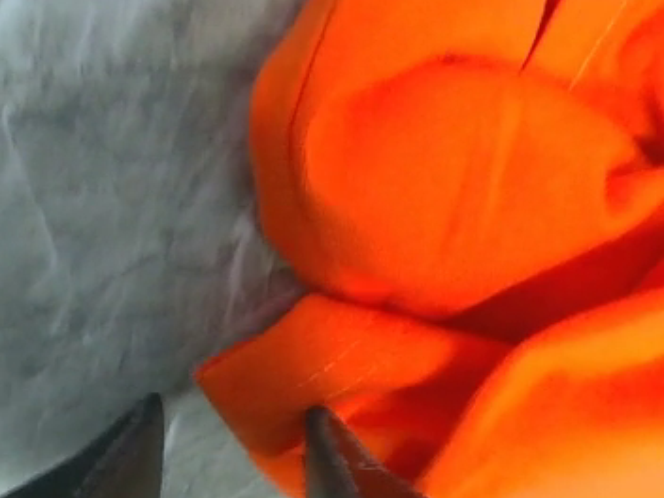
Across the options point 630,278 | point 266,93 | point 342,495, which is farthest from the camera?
point 630,278

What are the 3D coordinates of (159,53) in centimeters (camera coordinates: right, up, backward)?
(-2.8, 3.1, -11.9)

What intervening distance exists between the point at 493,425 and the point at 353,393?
0.027 metres

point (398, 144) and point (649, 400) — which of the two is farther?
point (649, 400)

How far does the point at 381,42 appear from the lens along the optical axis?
0.382 feet

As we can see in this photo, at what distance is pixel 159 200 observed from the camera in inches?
5.11

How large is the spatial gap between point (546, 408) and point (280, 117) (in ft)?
0.249

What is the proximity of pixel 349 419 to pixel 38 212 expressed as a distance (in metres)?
0.073

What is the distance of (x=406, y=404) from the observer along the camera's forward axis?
0.149m

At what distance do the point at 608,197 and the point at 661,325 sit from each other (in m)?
0.028

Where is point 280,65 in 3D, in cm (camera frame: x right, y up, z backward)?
(-0.8, 2.8, -11.8)

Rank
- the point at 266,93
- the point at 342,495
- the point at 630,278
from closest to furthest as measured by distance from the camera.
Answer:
1. the point at 342,495
2. the point at 266,93
3. the point at 630,278

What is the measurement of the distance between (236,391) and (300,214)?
41 millimetres

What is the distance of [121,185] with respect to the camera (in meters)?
0.125

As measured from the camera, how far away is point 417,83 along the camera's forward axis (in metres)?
0.123

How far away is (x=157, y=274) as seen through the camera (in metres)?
0.136

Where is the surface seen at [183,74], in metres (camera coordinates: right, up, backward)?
(-0.024, 0.028, -0.123)

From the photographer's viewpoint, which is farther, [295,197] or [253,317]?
[253,317]

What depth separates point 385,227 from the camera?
125 millimetres

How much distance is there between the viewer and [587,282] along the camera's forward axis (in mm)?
143

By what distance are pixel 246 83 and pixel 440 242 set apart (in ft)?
0.141

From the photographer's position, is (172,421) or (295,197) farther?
(172,421)

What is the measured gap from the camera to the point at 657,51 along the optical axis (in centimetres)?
14.6
